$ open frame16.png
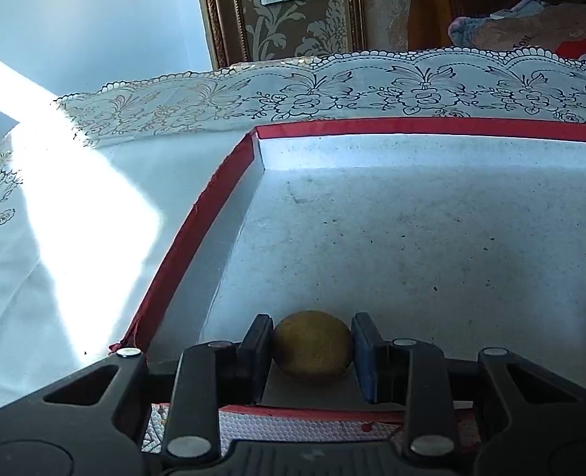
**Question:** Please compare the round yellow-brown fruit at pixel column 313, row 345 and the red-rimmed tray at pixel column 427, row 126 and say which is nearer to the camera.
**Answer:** The round yellow-brown fruit

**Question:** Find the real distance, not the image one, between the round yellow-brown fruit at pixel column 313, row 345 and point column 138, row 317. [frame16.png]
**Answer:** 72 millimeters

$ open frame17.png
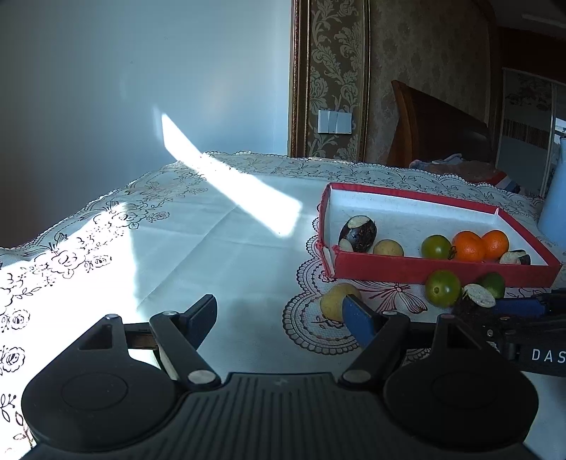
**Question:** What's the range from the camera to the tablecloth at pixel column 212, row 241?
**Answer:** 286 millimeters

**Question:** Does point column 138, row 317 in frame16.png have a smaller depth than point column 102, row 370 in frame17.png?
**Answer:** No

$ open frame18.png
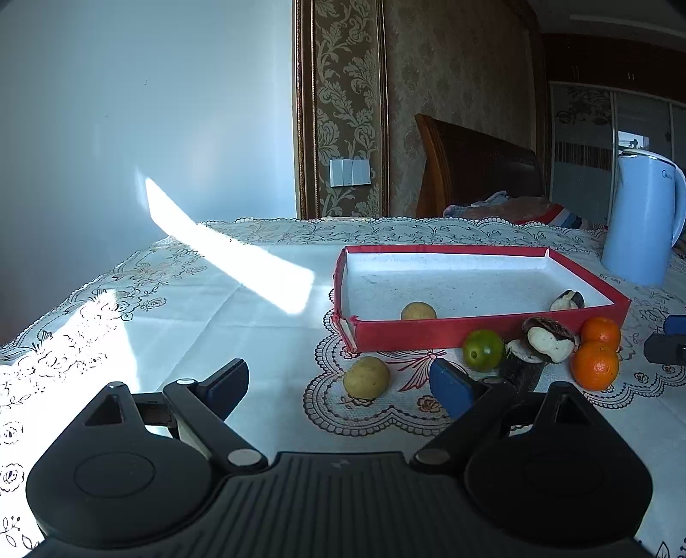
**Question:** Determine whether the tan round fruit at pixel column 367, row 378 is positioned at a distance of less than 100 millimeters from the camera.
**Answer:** No

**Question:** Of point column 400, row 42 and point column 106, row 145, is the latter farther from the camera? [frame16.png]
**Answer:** No

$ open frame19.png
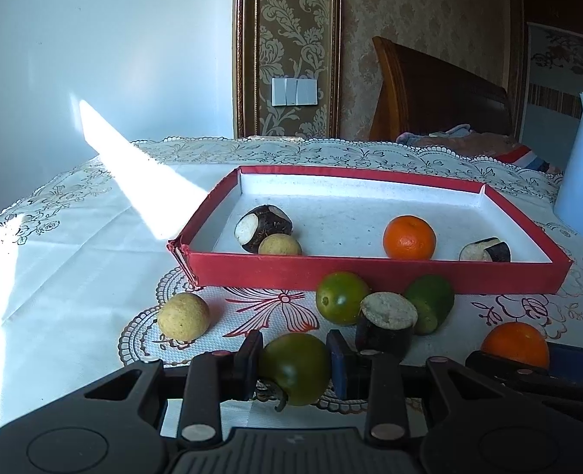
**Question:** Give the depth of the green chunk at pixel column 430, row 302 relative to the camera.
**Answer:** 174 millimeters

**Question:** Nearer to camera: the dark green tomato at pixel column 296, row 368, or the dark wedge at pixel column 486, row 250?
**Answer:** The dark green tomato

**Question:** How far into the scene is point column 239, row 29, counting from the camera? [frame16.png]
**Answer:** 726 millimeters

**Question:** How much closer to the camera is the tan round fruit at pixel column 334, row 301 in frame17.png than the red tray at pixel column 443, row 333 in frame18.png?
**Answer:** 62 millimeters

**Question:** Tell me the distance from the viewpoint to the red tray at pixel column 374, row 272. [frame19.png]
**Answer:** 203 millimeters

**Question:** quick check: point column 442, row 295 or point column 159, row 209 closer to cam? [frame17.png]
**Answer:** Point column 442, row 295

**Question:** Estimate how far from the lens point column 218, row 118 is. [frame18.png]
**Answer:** 762 millimeters

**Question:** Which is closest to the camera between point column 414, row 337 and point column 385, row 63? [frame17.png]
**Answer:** Point column 414, row 337

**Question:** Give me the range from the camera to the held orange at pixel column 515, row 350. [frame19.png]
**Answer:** 127 millimeters

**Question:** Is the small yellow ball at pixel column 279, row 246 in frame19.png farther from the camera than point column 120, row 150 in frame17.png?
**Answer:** No

